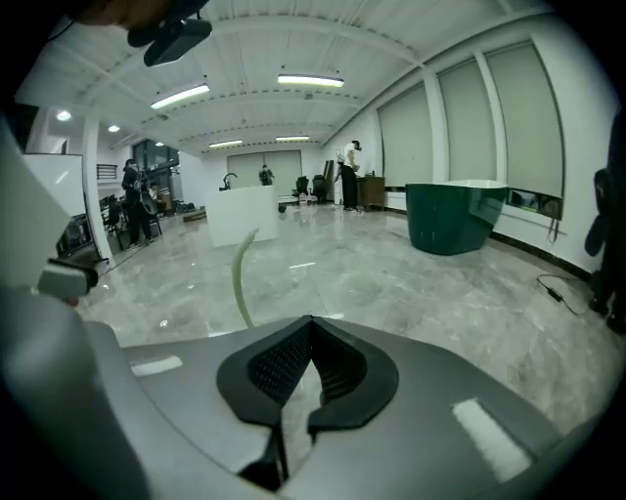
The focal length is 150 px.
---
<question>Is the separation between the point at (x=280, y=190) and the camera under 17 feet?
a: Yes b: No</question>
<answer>b</answer>
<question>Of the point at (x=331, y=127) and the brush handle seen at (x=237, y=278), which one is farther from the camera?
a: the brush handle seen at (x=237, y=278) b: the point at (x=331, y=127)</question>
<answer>b</answer>
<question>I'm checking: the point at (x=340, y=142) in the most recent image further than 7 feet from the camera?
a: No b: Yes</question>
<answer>b</answer>
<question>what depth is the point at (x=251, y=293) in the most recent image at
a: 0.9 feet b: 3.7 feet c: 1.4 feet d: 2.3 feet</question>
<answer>d</answer>
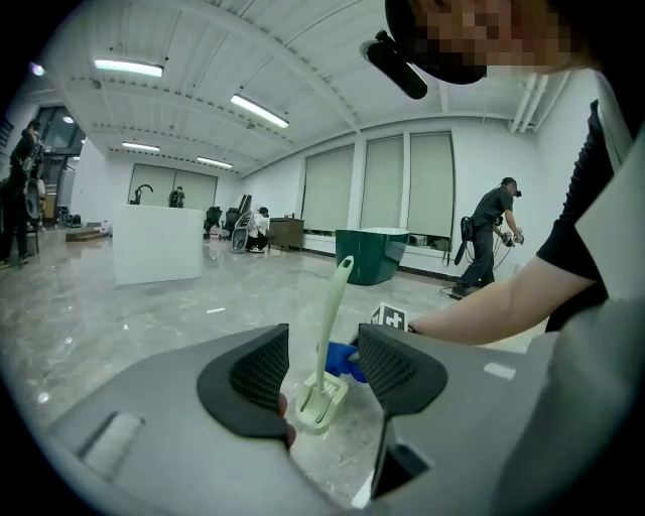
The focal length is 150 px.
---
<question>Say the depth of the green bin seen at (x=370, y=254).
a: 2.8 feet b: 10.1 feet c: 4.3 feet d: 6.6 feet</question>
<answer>c</answer>
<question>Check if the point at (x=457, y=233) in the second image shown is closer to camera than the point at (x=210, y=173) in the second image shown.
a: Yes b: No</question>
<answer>a</answer>
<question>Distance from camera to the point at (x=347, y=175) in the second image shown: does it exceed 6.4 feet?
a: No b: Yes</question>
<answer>b</answer>
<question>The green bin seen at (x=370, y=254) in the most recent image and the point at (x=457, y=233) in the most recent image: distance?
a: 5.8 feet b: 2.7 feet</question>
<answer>a</answer>
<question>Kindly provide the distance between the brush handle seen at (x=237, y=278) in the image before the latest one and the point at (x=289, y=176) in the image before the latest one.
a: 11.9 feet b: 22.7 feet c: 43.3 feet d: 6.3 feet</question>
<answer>b</answer>
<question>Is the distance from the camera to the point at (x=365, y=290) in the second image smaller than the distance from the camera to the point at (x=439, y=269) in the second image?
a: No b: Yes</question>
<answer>b</answer>
